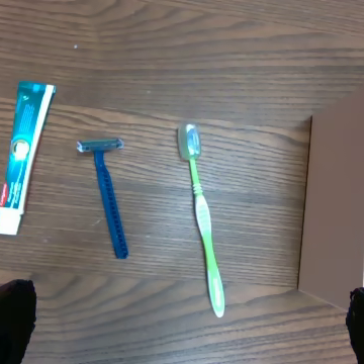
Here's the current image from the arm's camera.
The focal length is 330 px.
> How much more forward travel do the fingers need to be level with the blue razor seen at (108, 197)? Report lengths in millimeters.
199 mm
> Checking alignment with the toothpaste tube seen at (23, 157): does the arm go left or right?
left
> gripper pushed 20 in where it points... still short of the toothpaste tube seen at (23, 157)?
nope
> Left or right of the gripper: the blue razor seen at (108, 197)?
left
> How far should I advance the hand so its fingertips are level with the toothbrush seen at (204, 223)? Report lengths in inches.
8 in
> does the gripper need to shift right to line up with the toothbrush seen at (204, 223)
yep
